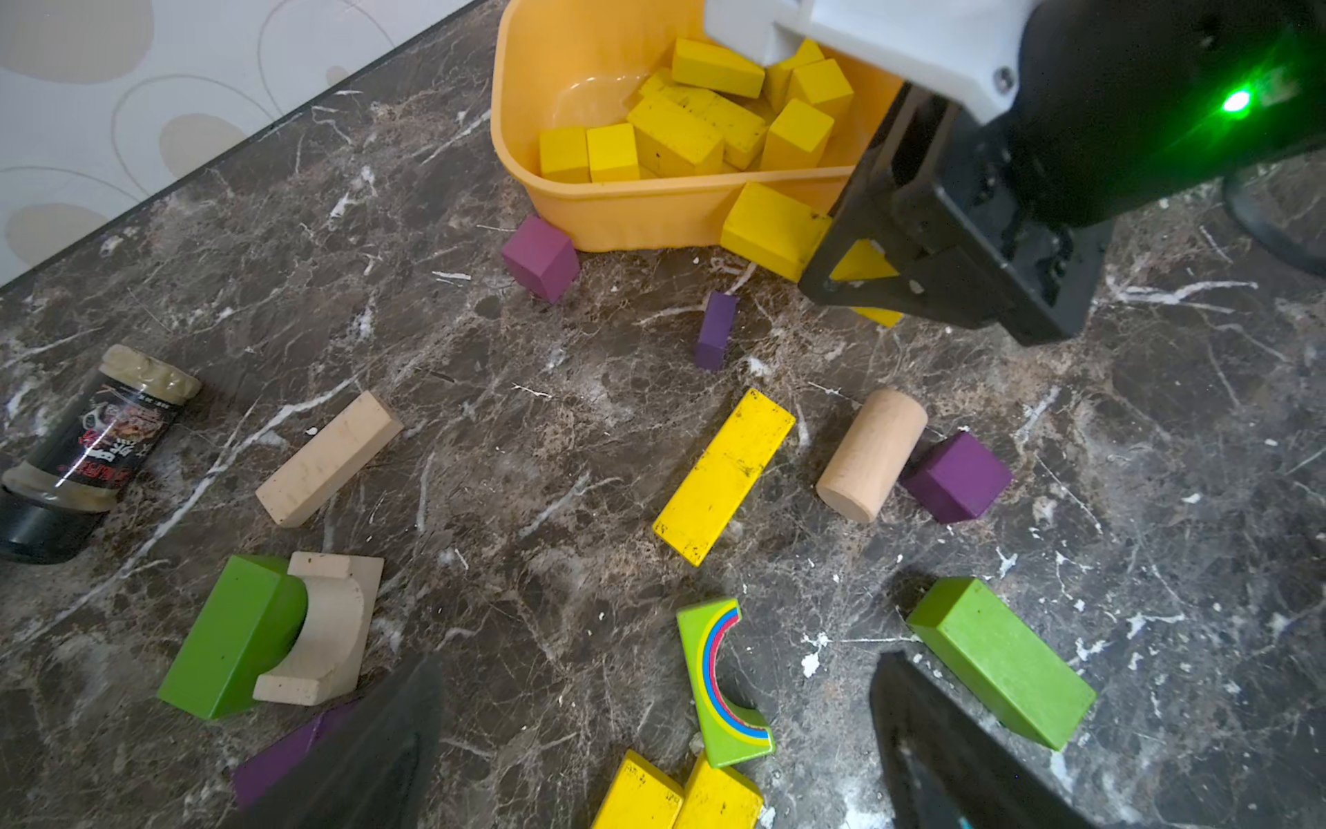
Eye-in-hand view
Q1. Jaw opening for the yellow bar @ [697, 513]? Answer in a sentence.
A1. It measures about 0.03 meters.

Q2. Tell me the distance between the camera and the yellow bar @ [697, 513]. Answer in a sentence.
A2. The depth is 0.24 meters.

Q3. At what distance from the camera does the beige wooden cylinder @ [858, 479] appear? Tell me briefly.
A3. About 0.22 meters from the camera.

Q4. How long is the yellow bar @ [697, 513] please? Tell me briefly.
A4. Roughly 0.09 meters at its longest.

